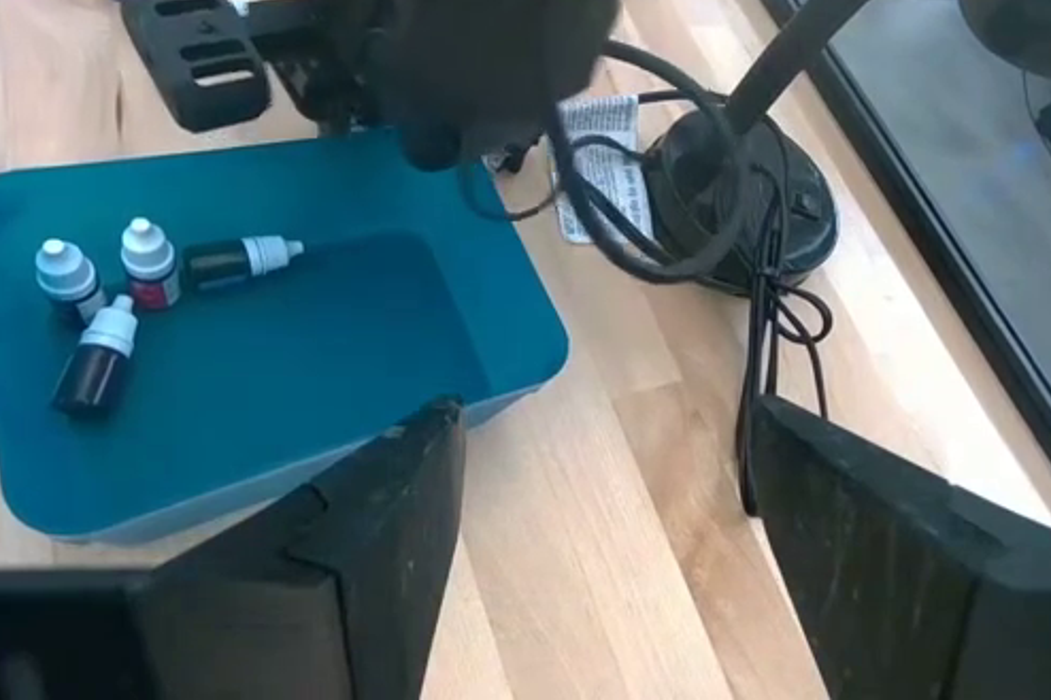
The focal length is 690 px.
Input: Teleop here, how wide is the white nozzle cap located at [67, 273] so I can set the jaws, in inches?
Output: 0.9
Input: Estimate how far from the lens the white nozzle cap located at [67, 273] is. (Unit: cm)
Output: 24.5
